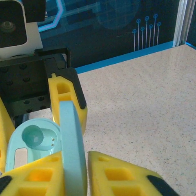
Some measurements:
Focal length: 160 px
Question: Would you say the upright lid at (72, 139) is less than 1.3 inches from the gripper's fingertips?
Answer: Yes.

